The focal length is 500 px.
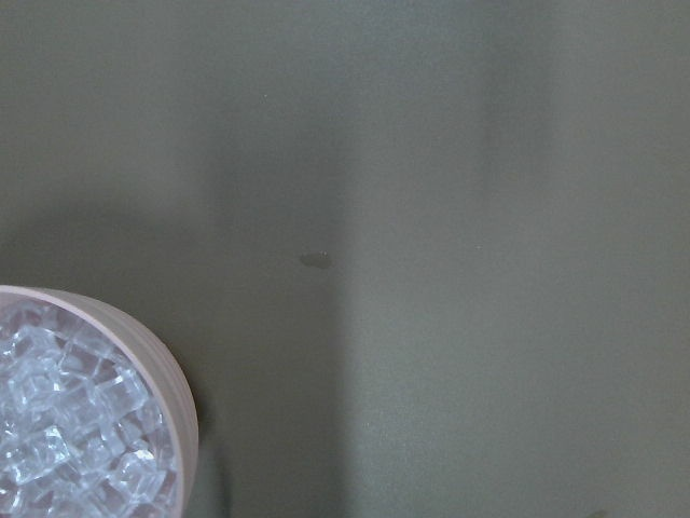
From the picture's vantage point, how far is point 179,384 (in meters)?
0.293

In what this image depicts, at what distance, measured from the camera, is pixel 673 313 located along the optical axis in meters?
0.320

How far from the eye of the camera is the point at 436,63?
1.061 feet

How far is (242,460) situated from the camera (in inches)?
14.13

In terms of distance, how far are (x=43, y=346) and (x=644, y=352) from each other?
1.246ft

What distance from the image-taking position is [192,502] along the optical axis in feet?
1.203

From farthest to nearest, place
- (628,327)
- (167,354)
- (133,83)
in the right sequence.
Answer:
(133,83), (628,327), (167,354)

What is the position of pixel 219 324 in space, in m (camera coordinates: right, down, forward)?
(-0.090, 0.047, 0.353)

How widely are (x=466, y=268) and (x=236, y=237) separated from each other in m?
0.158

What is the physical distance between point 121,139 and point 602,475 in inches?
15.77

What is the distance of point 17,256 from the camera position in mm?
364

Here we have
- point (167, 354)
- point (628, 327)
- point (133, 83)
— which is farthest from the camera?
point (133, 83)

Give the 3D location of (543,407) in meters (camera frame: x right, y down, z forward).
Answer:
(0.132, 0.100, 0.333)

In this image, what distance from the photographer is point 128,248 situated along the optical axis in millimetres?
355

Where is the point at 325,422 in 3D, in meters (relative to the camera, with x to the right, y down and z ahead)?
(-0.015, 0.116, 0.350)

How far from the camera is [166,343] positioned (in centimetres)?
35.8

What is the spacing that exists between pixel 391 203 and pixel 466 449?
175 millimetres

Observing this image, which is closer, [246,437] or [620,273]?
[620,273]

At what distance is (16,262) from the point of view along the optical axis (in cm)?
36.5

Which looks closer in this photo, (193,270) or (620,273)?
(620,273)

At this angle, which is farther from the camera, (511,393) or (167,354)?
(511,393)

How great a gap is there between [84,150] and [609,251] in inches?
14.31

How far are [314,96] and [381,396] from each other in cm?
20.9
